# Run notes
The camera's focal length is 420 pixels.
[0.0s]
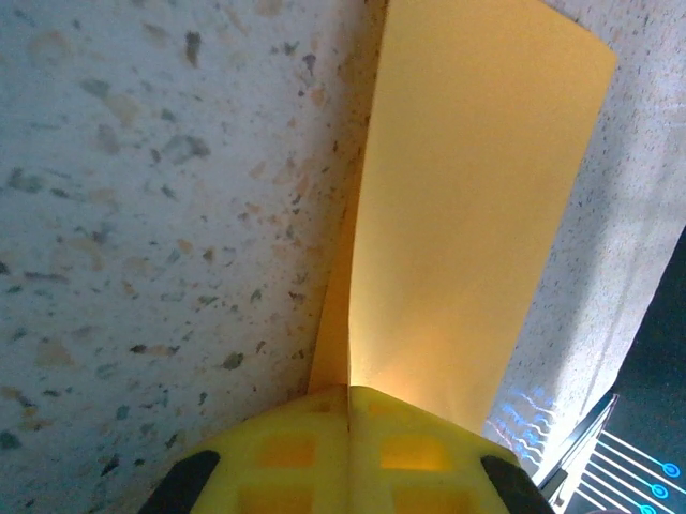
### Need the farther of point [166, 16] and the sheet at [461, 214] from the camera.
sheet at [461, 214]

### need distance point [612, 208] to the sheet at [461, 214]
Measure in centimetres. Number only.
15.3

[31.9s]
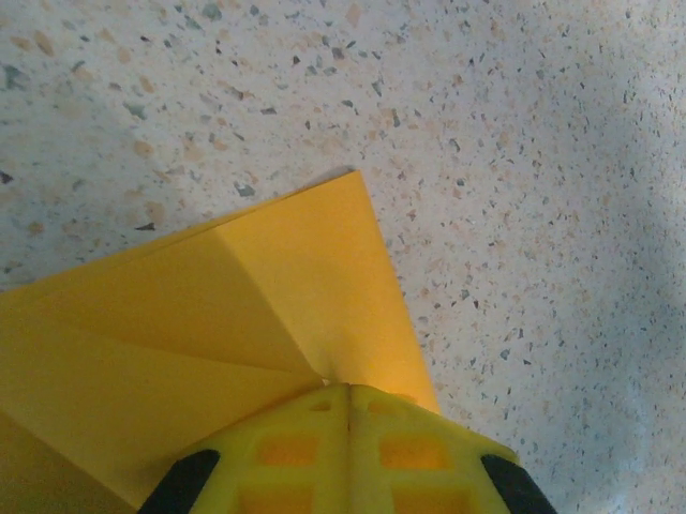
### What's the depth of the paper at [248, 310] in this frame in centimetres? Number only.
8.1

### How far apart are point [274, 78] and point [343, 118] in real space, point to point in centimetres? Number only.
1.8

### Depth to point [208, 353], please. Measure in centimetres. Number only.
7.8

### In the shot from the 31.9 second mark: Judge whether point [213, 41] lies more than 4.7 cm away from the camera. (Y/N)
Y.

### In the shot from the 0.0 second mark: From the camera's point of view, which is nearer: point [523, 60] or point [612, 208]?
point [523, 60]

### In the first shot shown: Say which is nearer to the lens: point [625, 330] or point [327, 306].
point [327, 306]

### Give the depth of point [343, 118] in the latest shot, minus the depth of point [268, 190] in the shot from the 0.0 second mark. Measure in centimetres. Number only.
3.3

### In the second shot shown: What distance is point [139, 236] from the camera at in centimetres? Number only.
7.4

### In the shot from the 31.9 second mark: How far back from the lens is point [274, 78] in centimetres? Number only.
8.8

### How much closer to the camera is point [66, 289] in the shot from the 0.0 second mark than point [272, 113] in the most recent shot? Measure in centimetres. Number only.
3.9

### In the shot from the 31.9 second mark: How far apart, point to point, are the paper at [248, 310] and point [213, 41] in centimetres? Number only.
5.3

